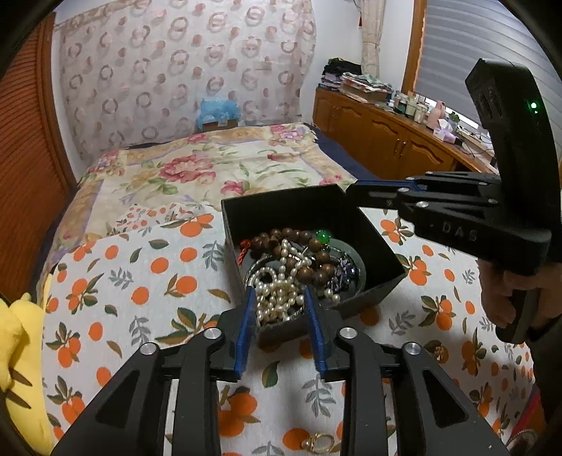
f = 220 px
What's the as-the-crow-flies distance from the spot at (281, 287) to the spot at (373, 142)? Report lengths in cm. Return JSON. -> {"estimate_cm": 162.2}
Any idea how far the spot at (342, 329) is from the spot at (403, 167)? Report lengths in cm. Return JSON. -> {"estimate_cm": 150.5}
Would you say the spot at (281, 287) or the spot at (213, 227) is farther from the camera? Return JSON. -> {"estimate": "spot at (213, 227)"}
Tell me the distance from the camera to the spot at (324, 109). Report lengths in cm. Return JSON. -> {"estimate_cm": 181.2}
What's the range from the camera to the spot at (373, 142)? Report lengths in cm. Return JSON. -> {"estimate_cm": 141.2}
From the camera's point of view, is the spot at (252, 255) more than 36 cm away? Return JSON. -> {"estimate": false}
